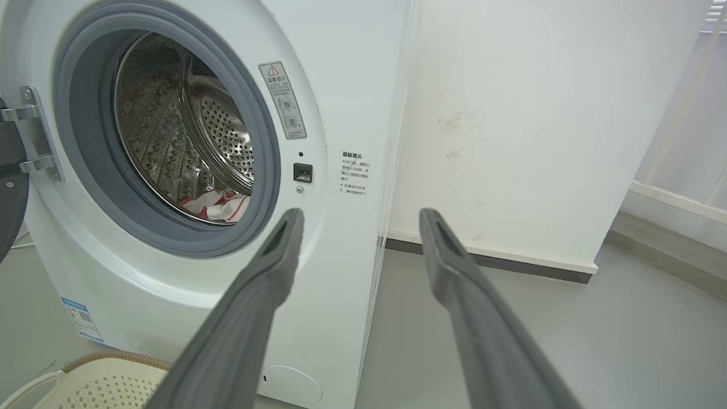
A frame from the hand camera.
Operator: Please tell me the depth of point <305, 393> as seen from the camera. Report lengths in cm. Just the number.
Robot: 51.6
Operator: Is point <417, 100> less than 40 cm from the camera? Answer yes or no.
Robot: No
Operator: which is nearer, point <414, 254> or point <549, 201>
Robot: point <549, 201>
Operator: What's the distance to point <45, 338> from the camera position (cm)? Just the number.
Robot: 61.1
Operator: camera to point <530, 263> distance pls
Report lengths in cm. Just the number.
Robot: 97.3
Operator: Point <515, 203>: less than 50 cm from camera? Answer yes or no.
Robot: No
